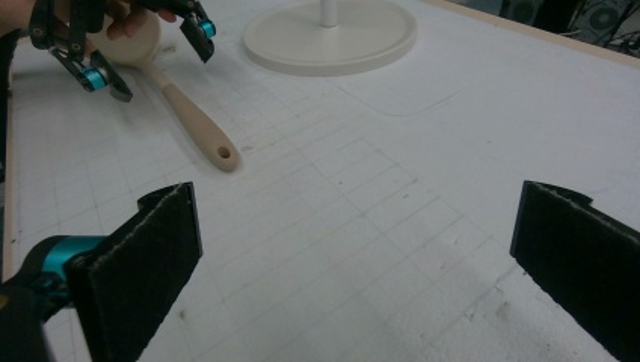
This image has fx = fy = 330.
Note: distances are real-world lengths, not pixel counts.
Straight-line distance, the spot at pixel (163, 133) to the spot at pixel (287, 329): 20.6 centimetres.
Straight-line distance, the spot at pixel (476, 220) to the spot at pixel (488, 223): 0.7 centimetres.
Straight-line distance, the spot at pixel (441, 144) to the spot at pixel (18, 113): 40.0 centimetres.
